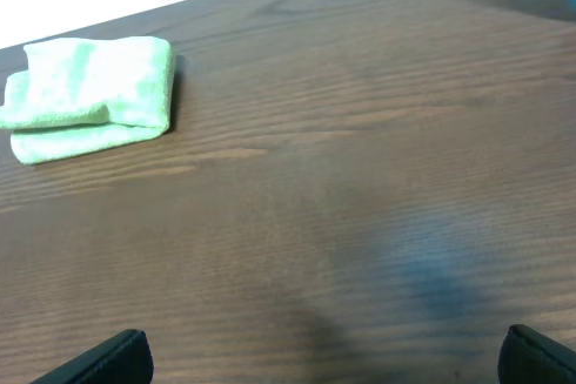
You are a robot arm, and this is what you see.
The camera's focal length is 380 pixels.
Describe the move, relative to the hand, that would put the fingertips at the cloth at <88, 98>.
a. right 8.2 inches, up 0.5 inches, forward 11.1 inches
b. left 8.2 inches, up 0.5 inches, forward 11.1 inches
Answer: b.
